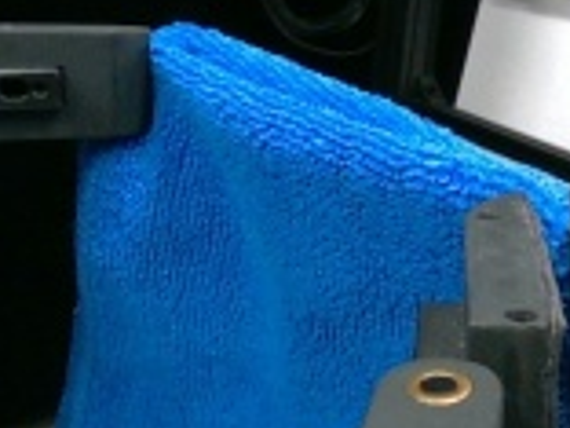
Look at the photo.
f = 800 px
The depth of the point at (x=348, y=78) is 145.9 cm.
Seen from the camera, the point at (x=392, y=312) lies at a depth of 13.7 cm.
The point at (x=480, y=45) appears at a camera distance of 155.4 cm.
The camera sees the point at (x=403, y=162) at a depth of 12.8 cm.
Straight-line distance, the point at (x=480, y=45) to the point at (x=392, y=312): 150.8 cm.
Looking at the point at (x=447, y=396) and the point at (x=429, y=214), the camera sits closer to the point at (x=447, y=396).
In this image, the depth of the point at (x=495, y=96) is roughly 154.6 cm.
